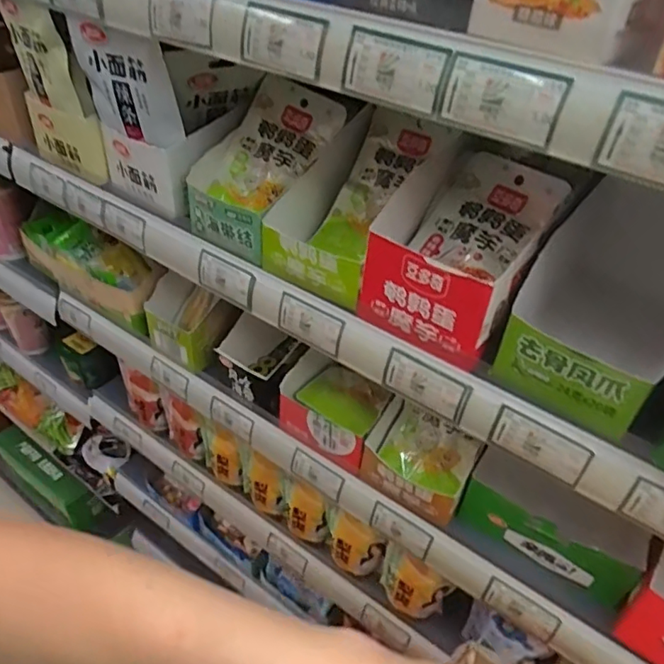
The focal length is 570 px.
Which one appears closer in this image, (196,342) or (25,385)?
(196,342)

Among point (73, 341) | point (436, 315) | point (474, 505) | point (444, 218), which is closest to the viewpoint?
point (436, 315)

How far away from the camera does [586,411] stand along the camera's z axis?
357 millimetres

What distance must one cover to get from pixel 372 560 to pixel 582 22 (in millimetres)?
556

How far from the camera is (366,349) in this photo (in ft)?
1.442

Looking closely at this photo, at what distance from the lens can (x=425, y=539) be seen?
52.2cm

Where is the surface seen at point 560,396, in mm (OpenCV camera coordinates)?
(148, 42, 366)

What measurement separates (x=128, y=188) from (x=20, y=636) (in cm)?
42.0

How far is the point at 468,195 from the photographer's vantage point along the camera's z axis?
1.456 feet

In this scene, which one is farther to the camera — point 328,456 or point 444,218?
point 328,456

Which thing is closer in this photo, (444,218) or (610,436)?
(610,436)

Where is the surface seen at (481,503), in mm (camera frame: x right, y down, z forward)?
(136, 156, 511)

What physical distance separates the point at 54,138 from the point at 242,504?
47.9cm

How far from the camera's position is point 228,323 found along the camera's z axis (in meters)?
0.601

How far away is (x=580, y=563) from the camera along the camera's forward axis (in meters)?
0.466

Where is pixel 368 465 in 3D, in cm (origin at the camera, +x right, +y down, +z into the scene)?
(3.4, 12.7, 53.4)

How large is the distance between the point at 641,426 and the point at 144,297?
522 mm

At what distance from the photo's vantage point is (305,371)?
59.8cm

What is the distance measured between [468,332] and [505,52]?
6.71 inches

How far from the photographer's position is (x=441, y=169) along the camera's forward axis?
459mm

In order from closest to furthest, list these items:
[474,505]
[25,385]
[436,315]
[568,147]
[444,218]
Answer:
[568,147], [436,315], [444,218], [474,505], [25,385]

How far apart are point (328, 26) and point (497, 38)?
10.4 centimetres

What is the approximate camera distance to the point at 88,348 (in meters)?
0.890
